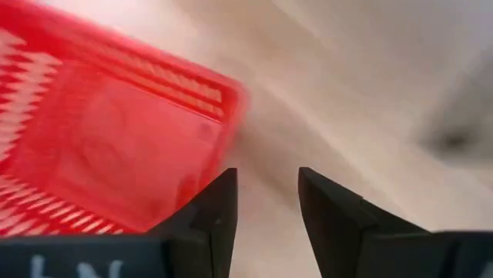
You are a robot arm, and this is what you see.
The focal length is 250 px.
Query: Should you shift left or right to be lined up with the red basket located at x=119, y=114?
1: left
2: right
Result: 1: left
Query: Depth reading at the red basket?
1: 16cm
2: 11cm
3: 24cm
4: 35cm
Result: 1: 16cm
